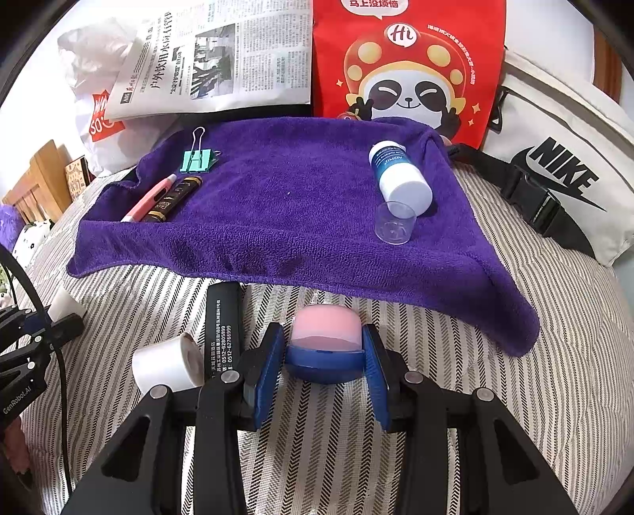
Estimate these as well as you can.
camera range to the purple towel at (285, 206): 0.19m.
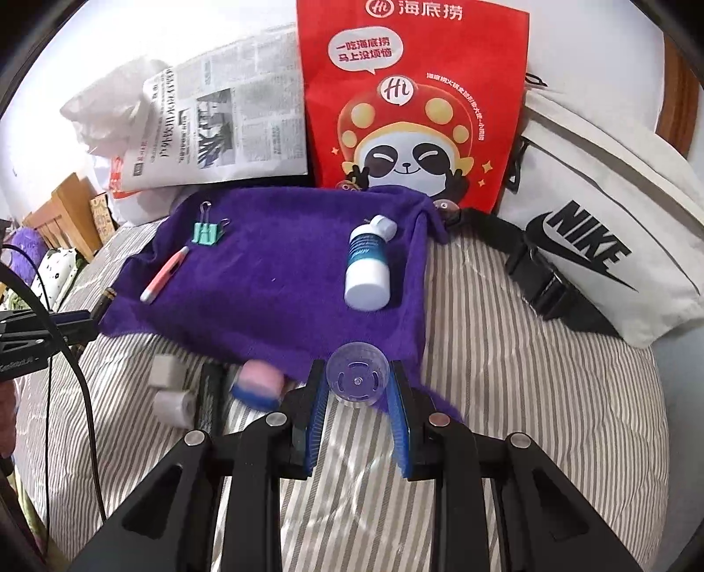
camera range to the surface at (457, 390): 0.19m.
